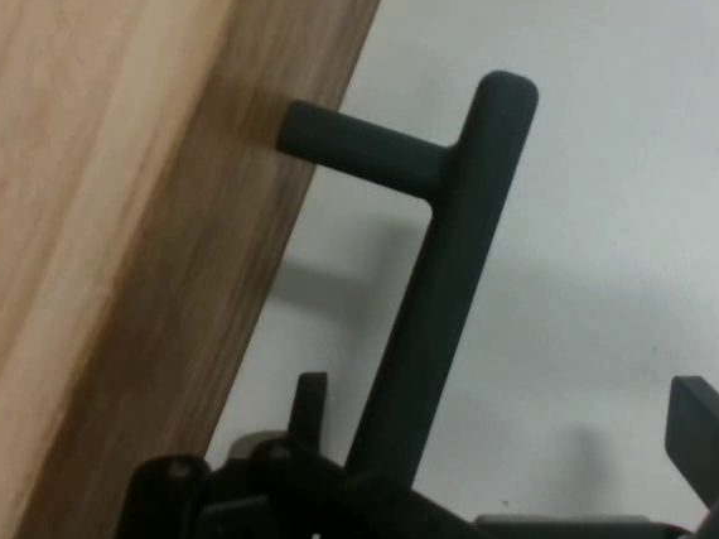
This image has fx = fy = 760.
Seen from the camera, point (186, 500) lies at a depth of 11.4 centimeters.
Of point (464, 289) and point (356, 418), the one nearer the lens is point (464, 289).
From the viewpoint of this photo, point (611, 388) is 23.5 centimeters away.
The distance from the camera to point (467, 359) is 24.0 centimeters.
